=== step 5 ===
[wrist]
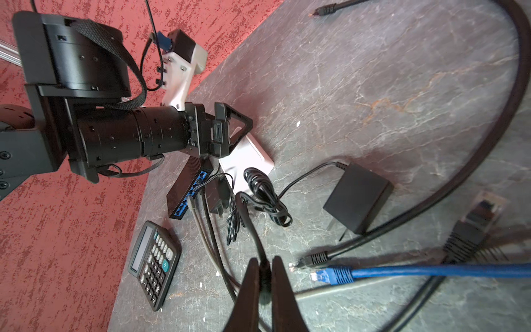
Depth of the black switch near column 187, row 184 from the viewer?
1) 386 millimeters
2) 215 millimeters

1

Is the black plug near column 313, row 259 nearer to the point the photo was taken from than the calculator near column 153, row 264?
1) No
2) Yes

2

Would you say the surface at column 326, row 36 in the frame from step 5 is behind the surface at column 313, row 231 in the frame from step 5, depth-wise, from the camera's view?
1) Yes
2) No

1

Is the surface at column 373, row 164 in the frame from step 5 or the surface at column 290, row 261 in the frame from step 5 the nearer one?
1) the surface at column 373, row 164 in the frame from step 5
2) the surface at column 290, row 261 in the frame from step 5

1

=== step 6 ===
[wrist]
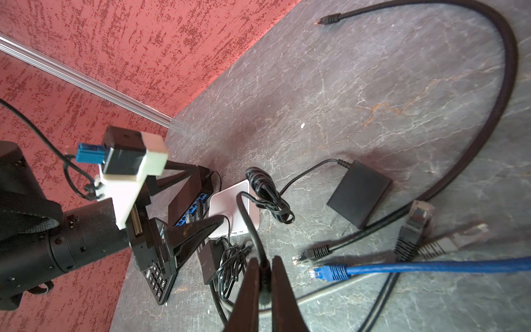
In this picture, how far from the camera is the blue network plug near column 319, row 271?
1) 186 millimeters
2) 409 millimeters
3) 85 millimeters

1

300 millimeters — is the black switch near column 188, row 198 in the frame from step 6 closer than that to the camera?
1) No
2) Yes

1

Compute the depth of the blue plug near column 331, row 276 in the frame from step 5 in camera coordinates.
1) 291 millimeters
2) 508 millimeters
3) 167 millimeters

3

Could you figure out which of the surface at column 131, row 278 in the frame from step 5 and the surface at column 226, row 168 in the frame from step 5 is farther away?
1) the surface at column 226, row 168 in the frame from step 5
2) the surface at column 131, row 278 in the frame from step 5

2

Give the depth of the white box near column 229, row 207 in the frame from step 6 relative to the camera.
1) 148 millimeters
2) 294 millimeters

2

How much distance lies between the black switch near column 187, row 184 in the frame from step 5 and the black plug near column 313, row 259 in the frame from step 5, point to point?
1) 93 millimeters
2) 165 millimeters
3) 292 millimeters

3

